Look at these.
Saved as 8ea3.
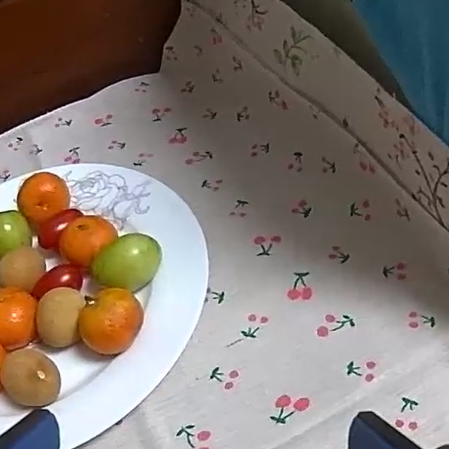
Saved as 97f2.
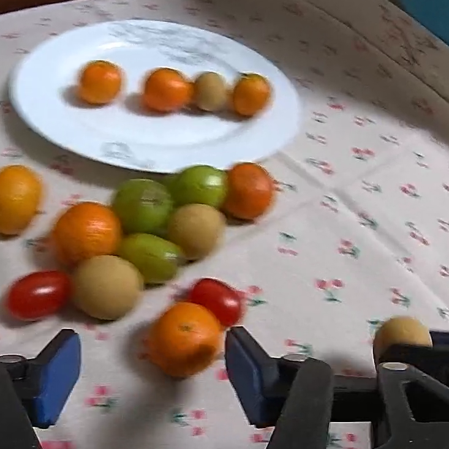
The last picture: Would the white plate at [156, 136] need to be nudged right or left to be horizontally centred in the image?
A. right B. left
A.
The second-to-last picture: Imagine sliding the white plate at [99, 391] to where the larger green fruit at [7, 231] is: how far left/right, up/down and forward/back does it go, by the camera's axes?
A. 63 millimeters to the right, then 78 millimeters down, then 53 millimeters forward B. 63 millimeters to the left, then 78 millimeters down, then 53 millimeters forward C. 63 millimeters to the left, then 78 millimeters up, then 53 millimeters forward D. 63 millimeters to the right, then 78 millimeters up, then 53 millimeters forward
C.
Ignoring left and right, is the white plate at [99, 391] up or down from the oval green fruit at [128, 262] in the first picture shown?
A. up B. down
B.
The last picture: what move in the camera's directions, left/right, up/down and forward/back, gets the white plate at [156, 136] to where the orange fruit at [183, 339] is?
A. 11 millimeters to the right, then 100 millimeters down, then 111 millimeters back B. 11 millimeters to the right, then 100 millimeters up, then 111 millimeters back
A.
